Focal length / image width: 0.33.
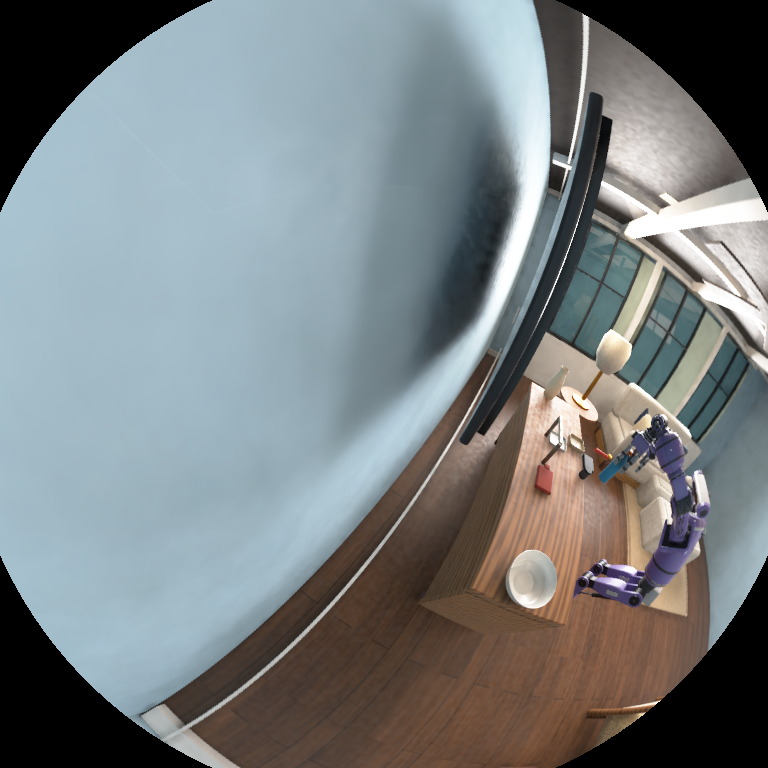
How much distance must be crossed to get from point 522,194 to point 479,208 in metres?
0.872

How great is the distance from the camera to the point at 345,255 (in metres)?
0.278

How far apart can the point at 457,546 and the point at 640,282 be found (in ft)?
13.720

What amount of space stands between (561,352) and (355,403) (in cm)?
395.7

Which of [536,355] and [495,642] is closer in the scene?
[495,642]

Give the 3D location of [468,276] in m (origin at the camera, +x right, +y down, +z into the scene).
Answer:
(0.294, -0.374, 0.794)

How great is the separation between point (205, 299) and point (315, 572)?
1651 millimetres

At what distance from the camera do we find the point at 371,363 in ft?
1.623

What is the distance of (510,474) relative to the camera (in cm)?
121.7

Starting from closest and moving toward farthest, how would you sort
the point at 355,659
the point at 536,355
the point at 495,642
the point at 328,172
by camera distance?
the point at 328,172 → the point at 355,659 → the point at 495,642 → the point at 536,355

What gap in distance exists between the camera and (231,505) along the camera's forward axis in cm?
30.8

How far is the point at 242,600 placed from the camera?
19.50 inches

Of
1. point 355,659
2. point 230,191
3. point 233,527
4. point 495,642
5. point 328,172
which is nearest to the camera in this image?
point 230,191

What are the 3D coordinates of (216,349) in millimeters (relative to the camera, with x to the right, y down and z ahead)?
(-153, -32, 195)

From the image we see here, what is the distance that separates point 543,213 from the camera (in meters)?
2.693

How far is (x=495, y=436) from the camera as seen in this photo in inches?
98.98

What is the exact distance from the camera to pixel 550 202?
253.7 centimetres

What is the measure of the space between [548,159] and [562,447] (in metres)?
2.713

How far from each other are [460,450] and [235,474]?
2.249 metres

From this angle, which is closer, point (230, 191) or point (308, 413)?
point (230, 191)

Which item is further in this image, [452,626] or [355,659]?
[452,626]

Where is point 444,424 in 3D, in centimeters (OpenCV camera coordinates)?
(61.8, 41.3, 251.6)

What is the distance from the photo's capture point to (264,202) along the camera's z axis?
6.16 inches
